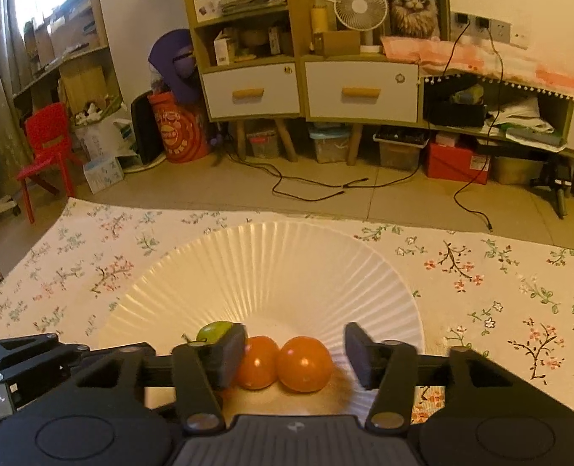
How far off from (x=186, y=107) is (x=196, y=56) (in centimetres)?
25.9

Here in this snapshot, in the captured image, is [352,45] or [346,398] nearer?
[346,398]

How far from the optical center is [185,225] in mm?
349

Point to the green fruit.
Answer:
(213, 332)

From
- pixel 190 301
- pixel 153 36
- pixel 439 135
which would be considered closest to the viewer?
pixel 190 301

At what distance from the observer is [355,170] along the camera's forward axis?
42.94 inches

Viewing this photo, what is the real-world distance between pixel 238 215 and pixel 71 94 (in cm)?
163.3

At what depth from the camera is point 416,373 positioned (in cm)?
7.2

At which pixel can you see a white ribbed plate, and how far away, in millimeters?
(264, 266), 245 millimeters

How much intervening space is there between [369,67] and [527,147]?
592mm

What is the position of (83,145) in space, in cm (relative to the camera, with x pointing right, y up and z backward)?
(-106.0, 47.9, -134.7)

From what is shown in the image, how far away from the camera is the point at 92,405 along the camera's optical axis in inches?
1.94

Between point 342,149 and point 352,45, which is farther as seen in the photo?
point 342,149

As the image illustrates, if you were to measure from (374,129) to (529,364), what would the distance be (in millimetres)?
997

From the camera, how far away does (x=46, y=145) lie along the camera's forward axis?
125.8 cm

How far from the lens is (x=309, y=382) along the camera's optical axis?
0.16 meters

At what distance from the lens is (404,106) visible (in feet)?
2.91

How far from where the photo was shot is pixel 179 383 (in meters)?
0.07

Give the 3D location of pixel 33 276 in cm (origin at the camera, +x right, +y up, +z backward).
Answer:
(-34.7, -5.0, -32.0)
